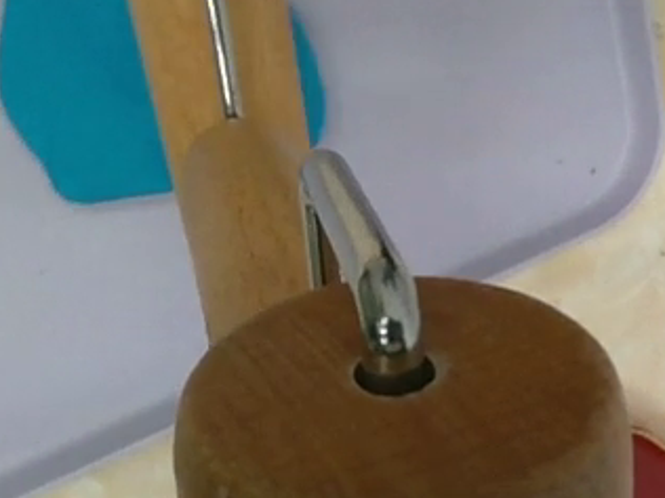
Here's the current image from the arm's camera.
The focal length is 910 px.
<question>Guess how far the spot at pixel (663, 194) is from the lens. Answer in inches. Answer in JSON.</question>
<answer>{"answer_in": 13.5}</answer>
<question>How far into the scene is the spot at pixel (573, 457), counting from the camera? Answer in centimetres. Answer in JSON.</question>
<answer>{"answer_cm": 6.6}</answer>
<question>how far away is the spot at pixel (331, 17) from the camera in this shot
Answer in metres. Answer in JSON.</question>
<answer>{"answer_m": 0.282}</answer>
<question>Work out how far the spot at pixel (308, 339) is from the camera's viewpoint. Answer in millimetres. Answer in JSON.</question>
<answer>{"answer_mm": 79}</answer>
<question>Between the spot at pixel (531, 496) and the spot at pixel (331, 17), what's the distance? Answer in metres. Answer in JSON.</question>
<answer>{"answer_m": 0.236}</answer>
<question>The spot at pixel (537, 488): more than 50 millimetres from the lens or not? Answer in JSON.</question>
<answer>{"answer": true}</answer>
